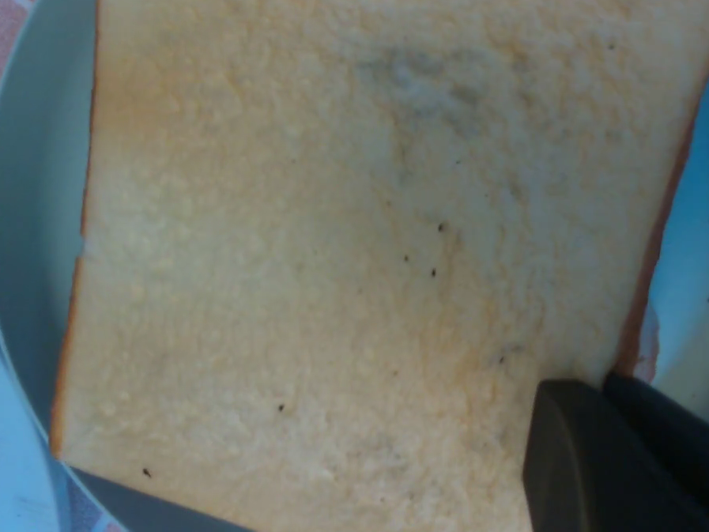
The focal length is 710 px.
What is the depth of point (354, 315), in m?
0.123
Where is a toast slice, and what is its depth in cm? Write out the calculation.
Position in the image: (390, 141)
Edge pixels: (84, 247), (658, 247)
Span in the image = 658 - 84 = 574 px
Actual span ~ 10.0 cm
Distance = focal length * actual span / span in the image = 710 * 10.0 / 574 = 12.4 cm
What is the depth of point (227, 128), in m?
0.127
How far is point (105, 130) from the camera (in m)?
0.134
